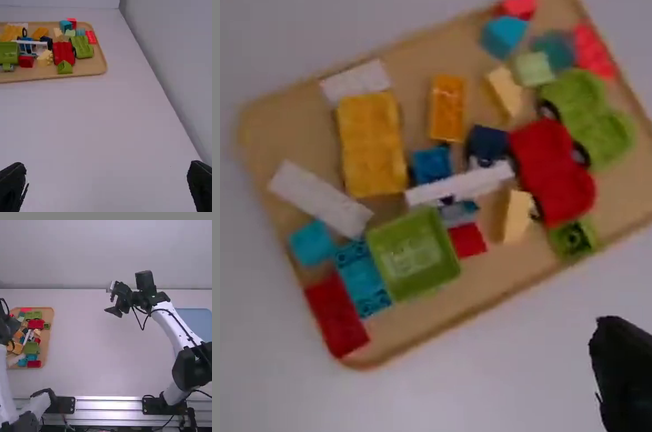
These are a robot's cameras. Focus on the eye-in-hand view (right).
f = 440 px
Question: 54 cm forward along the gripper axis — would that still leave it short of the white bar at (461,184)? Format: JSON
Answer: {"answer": false}

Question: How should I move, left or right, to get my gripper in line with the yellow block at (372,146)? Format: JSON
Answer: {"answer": "left"}

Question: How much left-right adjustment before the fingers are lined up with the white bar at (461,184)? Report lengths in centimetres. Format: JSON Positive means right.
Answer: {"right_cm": 6.5}

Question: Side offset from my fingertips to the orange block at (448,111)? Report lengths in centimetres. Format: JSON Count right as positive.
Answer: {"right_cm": 5.9}

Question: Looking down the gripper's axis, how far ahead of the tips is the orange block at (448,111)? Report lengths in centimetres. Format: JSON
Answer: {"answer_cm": 32.7}

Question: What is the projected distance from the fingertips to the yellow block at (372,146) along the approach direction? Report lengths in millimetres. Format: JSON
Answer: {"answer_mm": 297}

